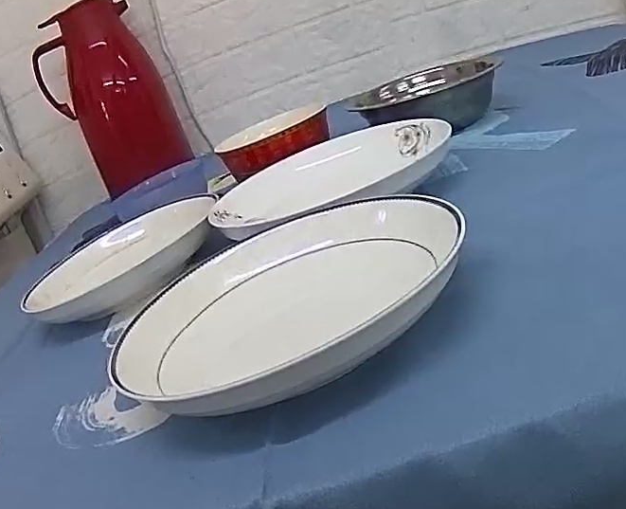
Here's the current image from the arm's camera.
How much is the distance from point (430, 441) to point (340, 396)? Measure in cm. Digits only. 5.5
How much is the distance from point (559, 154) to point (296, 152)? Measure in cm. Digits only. 23.5
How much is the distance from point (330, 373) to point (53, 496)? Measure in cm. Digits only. 14.8
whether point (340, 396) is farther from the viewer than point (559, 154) no
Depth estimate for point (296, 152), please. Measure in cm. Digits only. 60.3
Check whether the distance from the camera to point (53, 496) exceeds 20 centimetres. yes
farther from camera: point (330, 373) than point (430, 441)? yes
